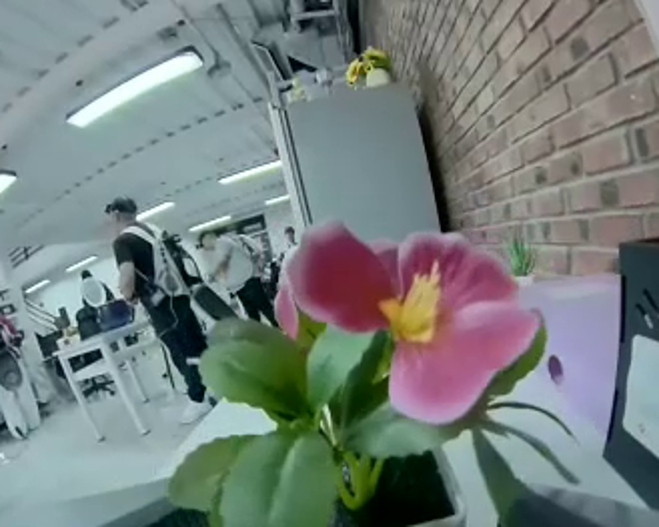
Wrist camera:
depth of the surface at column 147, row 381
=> 10.0 ft
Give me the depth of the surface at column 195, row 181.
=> 15.4 ft
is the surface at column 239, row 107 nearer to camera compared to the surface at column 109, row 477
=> no
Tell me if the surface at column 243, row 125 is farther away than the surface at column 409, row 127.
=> yes
